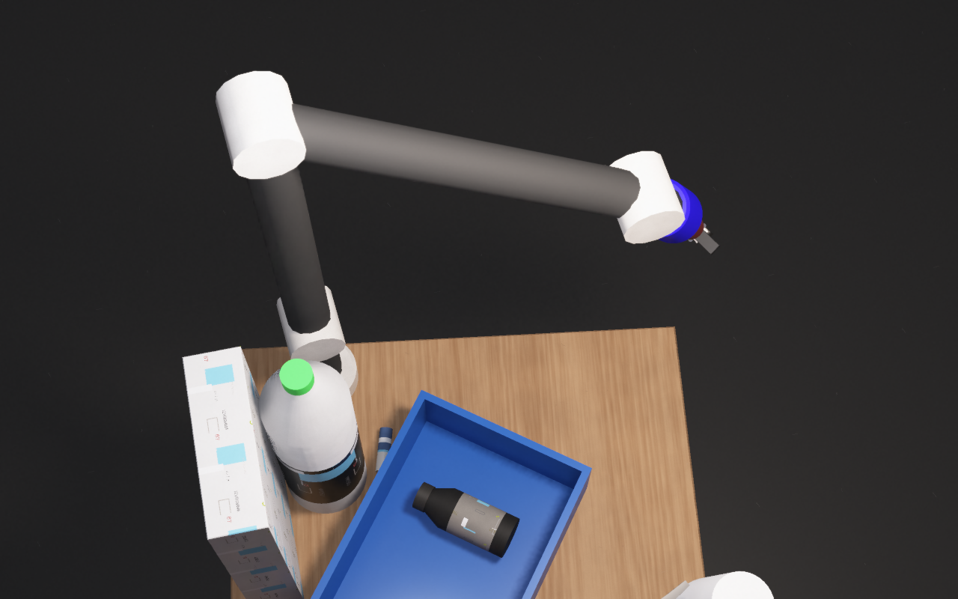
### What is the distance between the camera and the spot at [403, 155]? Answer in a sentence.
In this image, the depth of the spot at [403, 155] is roughly 1.2m.

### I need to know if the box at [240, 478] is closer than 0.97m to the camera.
No

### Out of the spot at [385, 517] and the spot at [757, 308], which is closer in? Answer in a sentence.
Looking at the spot at [385, 517] and the spot at [757, 308], what sits nearer the lens is the spot at [385, 517].

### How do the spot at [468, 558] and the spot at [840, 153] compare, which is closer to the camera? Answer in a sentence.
Depth-wise, of the spot at [468, 558] and the spot at [840, 153], the nearer is the spot at [468, 558].

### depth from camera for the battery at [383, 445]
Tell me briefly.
The camera is separated from the battery at [383, 445] by 1.6m.

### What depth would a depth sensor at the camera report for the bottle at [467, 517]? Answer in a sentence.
The distance from the camera to the bottle at [467, 517] is 1.5m.

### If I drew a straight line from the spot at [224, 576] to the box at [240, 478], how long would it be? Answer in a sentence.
distance from the spot at [224, 576] to the box at [240, 478] is roughly 1.0m

